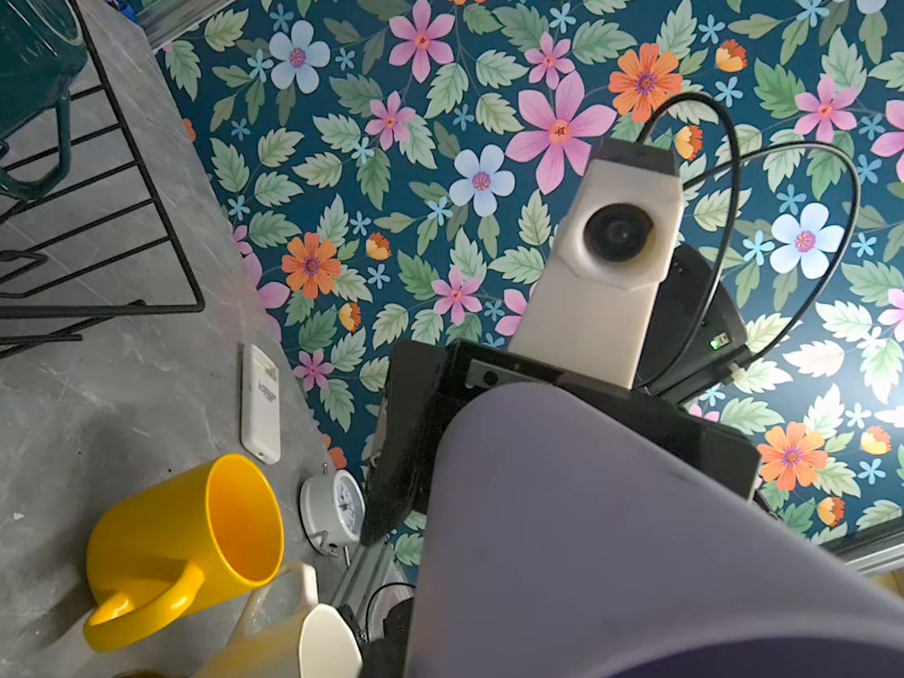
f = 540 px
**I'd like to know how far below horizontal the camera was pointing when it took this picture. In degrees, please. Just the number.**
6

